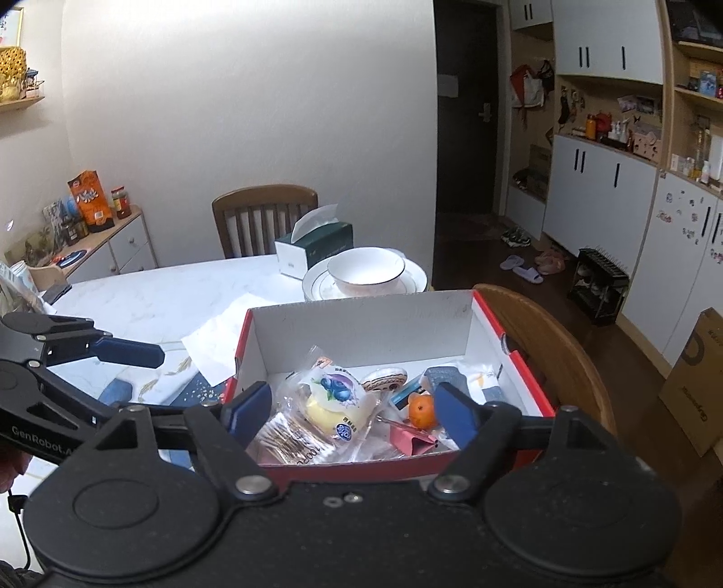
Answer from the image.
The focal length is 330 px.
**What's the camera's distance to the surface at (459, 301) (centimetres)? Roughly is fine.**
40

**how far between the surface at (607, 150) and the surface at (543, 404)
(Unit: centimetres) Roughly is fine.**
207

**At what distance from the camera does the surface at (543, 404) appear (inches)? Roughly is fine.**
10

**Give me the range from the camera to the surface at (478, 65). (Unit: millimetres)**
2249

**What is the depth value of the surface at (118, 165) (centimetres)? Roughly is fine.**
111

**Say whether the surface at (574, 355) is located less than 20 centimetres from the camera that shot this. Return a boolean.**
false

